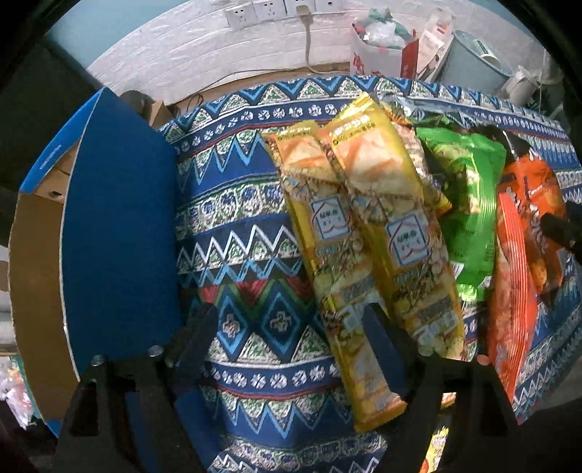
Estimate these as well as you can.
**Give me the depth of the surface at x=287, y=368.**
About 132 mm.

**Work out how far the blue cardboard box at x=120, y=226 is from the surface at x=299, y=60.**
About 785 mm.

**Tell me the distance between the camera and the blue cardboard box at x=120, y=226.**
About 109 mm.

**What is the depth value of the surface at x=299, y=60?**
About 571 mm.

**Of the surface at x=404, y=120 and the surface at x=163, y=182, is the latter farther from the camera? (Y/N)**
Y.

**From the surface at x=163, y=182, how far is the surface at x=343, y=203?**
About 146 mm.

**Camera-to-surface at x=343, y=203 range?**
About 123 mm.

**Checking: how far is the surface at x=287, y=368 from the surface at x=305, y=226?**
About 93 mm.

